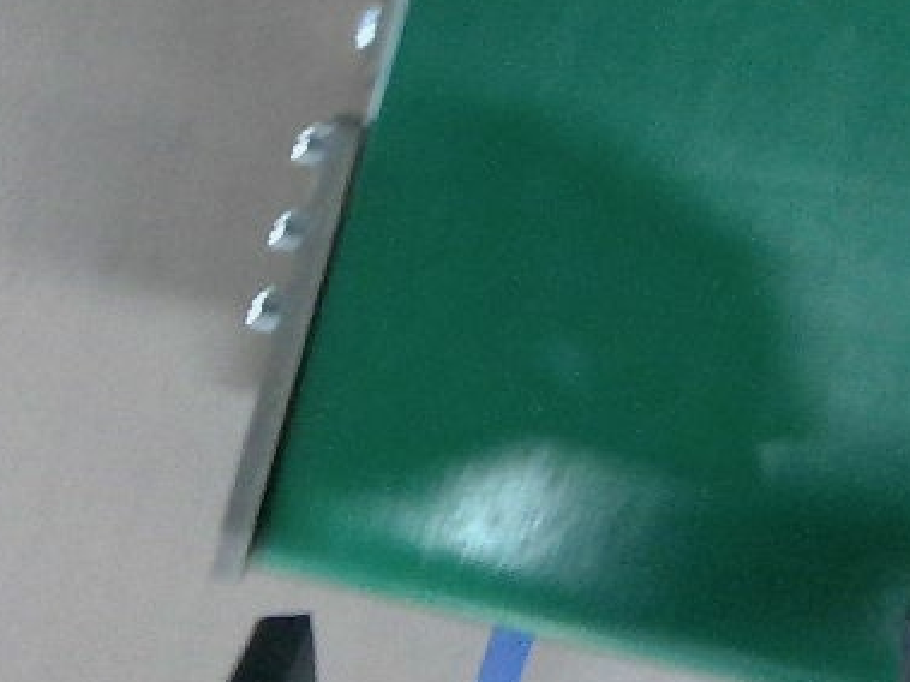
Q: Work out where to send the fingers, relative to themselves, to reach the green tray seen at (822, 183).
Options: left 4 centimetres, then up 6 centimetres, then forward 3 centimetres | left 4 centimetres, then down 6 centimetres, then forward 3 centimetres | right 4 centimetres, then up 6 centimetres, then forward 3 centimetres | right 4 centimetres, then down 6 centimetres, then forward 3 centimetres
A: right 4 centimetres, then up 6 centimetres, then forward 3 centimetres
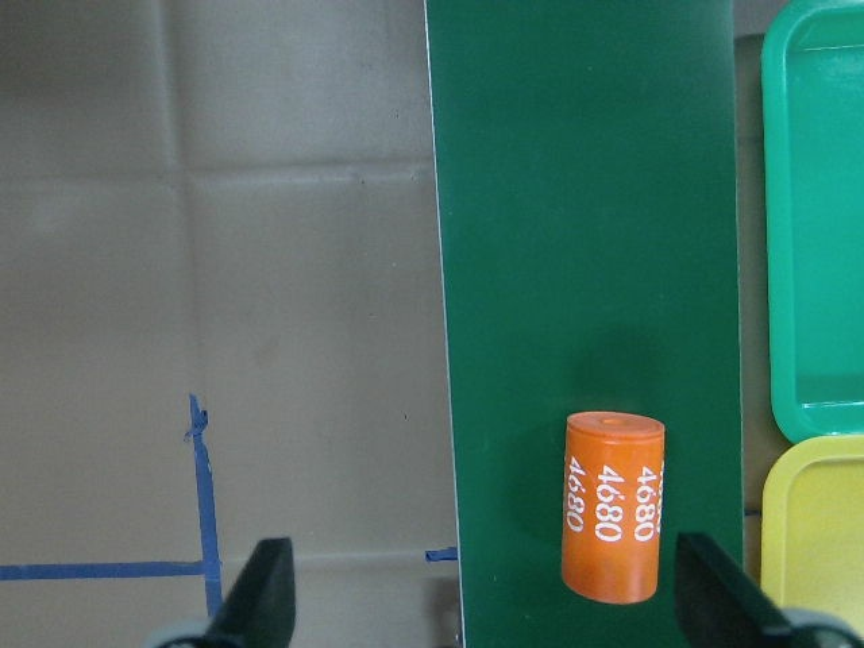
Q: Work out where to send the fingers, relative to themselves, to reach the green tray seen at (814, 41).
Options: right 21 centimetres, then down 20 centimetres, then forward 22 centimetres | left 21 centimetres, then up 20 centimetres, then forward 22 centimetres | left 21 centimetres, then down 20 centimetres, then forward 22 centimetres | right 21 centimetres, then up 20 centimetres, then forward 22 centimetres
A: right 21 centimetres, then up 20 centimetres, then forward 22 centimetres
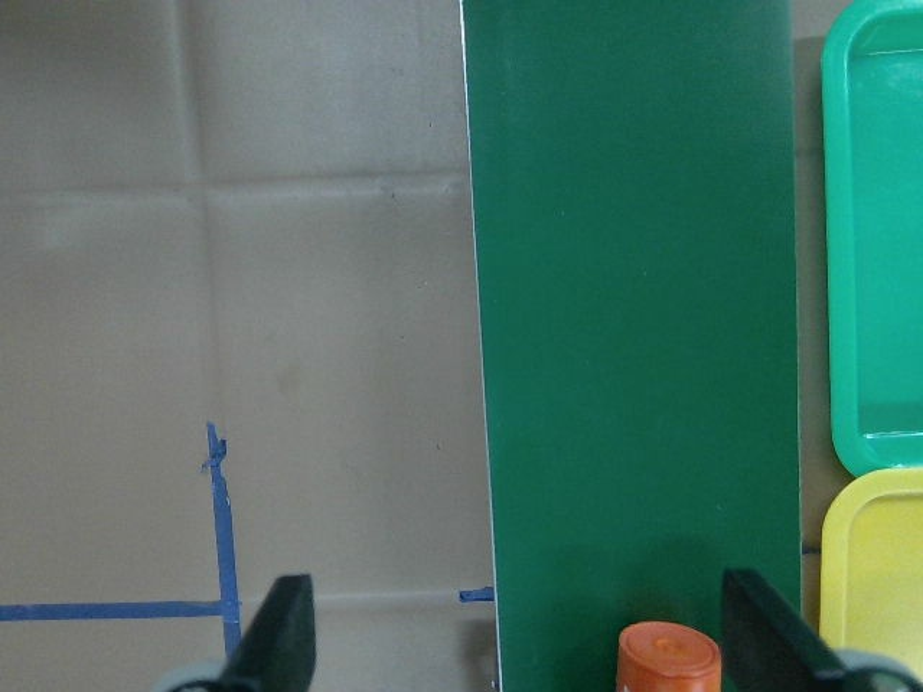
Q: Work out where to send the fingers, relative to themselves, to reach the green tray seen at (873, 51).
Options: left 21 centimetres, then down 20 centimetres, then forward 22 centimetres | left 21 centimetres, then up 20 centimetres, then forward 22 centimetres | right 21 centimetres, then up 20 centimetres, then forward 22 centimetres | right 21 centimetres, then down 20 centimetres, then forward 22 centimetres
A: right 21 centimetres, then up 20 centimetres, then forward 22 centimetres
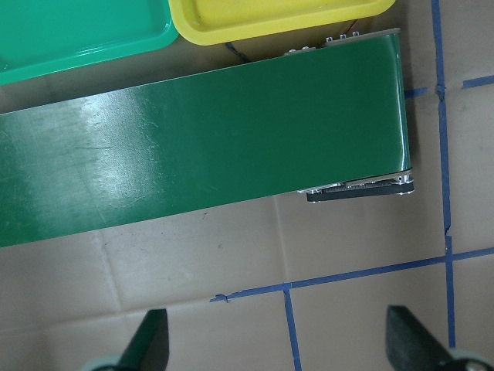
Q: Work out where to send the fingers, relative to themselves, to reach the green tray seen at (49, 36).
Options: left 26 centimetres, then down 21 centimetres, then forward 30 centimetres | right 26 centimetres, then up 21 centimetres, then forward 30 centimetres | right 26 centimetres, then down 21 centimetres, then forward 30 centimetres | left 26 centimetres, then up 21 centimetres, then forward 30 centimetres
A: left 26 centimetres, then up 21 centimetres, then forward 30 centimetres
